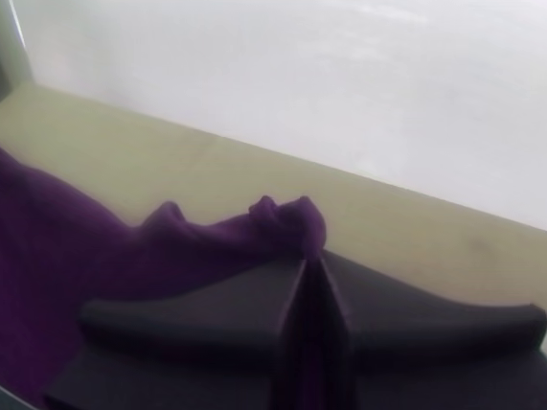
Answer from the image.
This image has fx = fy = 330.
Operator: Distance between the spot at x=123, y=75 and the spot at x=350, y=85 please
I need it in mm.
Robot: 455
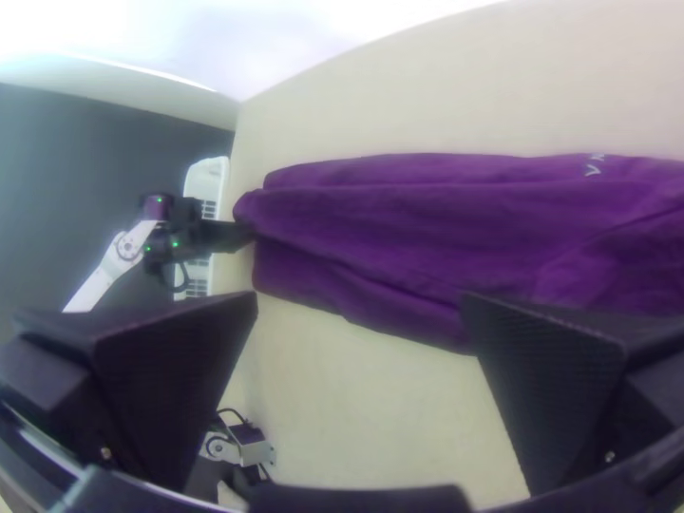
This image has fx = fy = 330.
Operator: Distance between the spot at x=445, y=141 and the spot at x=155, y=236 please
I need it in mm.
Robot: 460
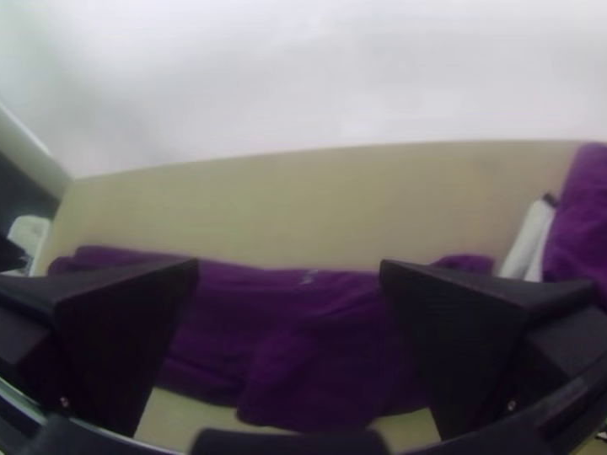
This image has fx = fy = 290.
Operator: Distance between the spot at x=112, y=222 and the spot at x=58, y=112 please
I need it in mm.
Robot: 442
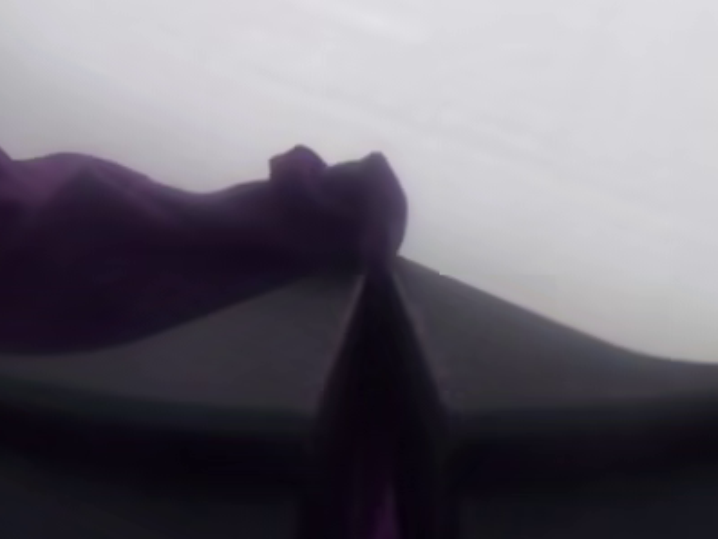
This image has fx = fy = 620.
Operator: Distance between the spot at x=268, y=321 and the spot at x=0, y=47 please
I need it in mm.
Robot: 736
